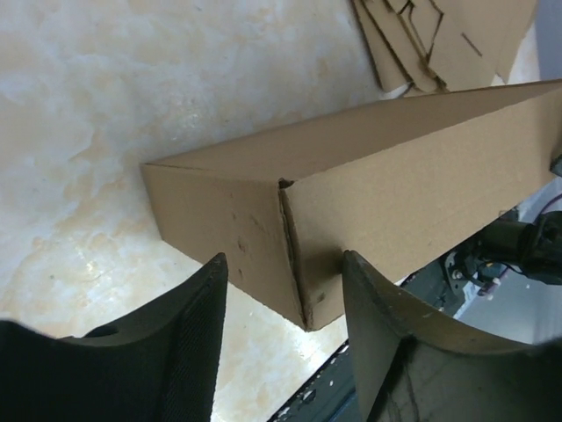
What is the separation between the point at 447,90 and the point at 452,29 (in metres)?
0.067

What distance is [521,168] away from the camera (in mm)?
224

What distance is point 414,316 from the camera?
0.276ft

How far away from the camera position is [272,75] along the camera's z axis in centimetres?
32.8

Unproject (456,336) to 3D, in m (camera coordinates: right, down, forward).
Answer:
(0.032, 0.023, 0.068)

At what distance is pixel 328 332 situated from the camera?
0.413 m

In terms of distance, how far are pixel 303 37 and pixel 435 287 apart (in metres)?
0.365

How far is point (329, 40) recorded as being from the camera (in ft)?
1.171

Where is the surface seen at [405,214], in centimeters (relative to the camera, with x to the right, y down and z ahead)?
(5.5, 0.1, 16.8)

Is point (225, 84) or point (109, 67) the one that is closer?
point (109, 67)

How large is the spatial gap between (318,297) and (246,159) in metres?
0.083

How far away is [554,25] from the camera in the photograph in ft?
1.932

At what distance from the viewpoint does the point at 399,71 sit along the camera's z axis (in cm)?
41.0

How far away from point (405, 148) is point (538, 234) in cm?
40.6

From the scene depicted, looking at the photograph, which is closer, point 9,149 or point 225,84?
point 9,149

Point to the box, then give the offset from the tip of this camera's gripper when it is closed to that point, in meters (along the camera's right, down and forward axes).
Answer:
(400, 167), offset (0.049, -0.038, 0.013)

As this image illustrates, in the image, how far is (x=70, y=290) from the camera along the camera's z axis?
26.3 cm

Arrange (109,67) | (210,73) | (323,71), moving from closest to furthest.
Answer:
(109,67) → (210,73) → (323,71)
